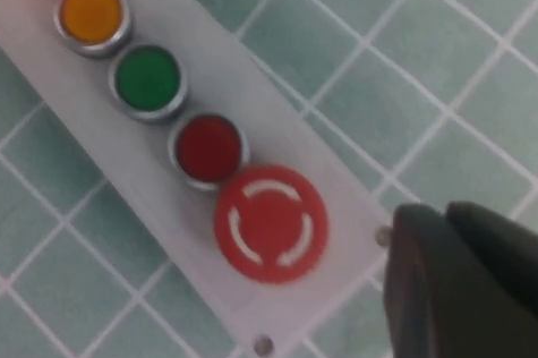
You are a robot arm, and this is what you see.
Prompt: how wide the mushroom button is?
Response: 39 mm

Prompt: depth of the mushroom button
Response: 235 mm

